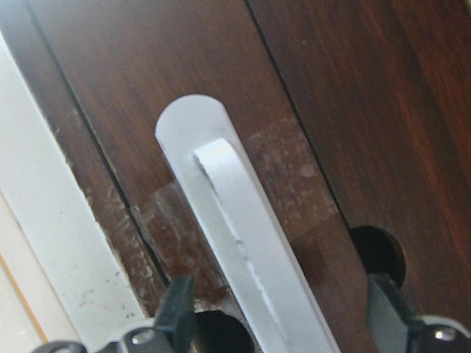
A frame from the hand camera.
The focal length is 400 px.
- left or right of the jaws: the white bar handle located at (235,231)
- Easy: left.
